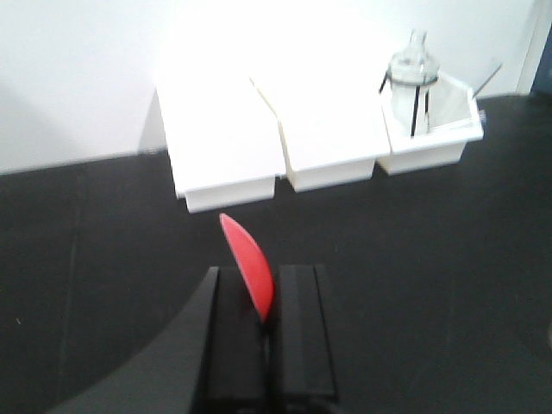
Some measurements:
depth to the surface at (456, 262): 0.506 m
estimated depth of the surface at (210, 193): 0.588 m
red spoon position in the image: (248, 263)
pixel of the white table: not visible
